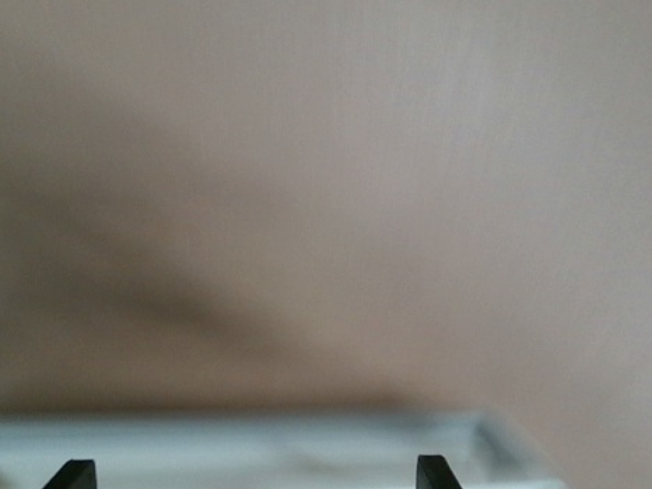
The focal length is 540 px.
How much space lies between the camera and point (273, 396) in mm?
279

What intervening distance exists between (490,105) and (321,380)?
15.7 cm

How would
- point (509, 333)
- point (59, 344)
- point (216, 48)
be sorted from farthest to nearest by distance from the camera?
point (509, 333) → point (59, 344) → point (216, 48)

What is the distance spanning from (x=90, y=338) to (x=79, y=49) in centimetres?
13.4

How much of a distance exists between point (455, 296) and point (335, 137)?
101mm

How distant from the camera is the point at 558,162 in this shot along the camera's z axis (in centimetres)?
26.6

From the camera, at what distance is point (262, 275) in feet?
0.86

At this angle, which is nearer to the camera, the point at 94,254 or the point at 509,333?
the point at 94,254

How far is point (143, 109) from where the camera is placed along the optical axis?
9.26 inches

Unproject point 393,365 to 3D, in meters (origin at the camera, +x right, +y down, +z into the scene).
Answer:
(0.035, 0.063, 0.283)

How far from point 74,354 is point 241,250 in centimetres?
9.9

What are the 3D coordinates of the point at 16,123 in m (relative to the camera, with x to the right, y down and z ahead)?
(-0.135, -0.053, 0.230)

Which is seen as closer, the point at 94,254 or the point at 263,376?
the point at 94,254

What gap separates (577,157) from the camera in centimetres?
26.6

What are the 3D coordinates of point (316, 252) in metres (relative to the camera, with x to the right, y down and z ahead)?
(-0.005, 0.004, 0.262)

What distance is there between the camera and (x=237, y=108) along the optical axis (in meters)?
0.24

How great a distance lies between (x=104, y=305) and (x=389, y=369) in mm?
148

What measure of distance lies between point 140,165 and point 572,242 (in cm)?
21.3

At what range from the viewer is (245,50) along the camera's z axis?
23.5cm

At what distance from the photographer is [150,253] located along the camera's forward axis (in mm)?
252

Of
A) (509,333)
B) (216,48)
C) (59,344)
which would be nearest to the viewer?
(216,48)

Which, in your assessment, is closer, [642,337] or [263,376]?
[263,376]

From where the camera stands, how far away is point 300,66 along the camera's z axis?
239mm
